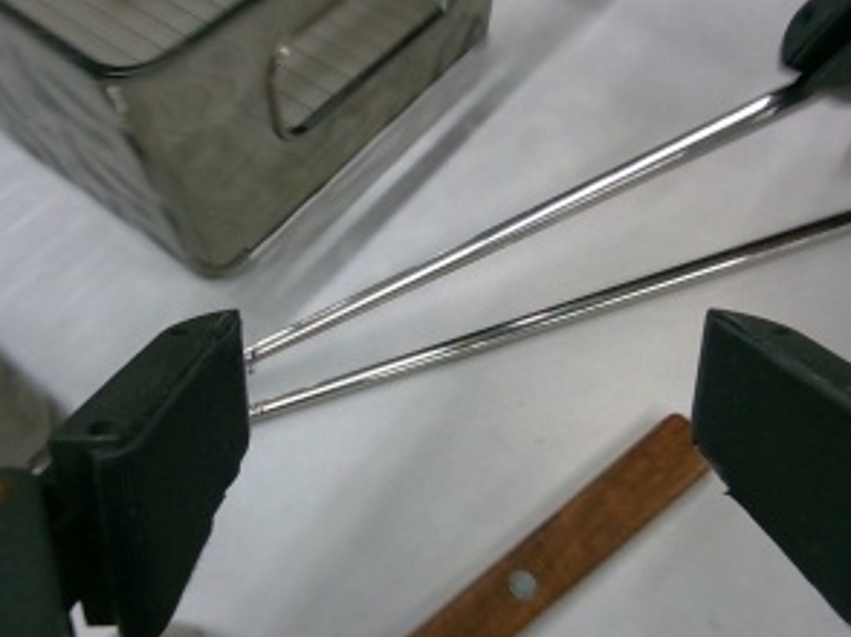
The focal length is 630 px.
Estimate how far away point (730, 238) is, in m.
0.200
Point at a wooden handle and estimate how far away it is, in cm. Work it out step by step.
Position in the image: (562, 548)
Endpoints: (540, 531), (581, 579)
Size in pixels = sqrt((581 - 540)^2 + (579 - 531)^2) = 63 px
Real size ≈ 1.3 cm
Distance = focal length * real size / size in pixels = 630 * 1.3 / 63 = 13.0 cm
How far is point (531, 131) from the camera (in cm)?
22.1
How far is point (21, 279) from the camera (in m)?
0.184
